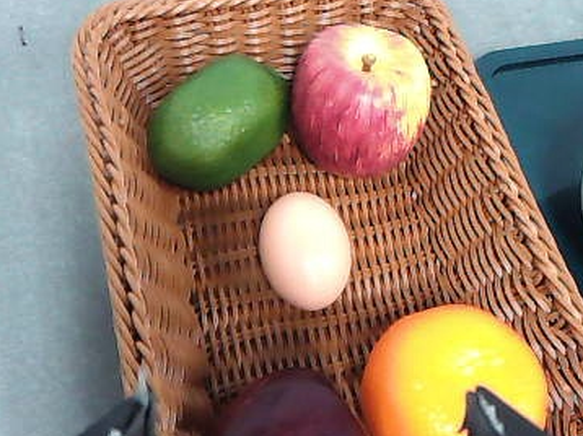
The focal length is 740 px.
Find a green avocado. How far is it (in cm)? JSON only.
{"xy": [222, 121], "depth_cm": 35.3}
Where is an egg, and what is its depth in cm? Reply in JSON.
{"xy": [305, 243], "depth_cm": 34.4}
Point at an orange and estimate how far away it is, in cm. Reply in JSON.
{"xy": [443, 350], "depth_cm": 30.4}
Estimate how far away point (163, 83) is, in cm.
40.4
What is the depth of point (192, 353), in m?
0.340
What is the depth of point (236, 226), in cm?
38.5
